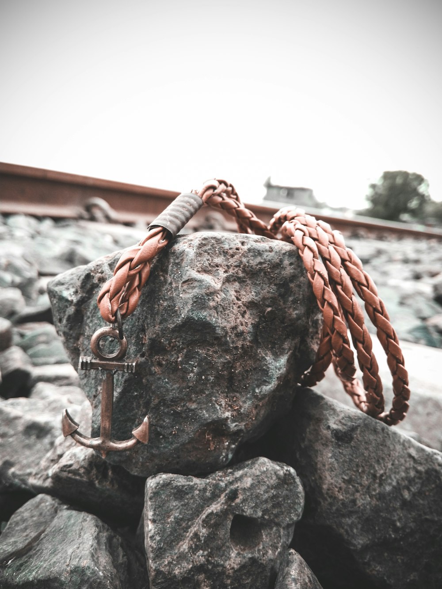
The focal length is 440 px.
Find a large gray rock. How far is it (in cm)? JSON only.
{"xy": [199, 346], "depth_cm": 9.9}
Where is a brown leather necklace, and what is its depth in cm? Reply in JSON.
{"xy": [324, 283], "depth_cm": 10.4}
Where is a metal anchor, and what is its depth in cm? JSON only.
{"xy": [106, 396], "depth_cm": 9.5}
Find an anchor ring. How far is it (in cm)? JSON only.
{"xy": [108, 334], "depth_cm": 9.5}
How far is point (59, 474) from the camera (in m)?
0.108
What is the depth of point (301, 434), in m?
0.116
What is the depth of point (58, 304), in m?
0.119
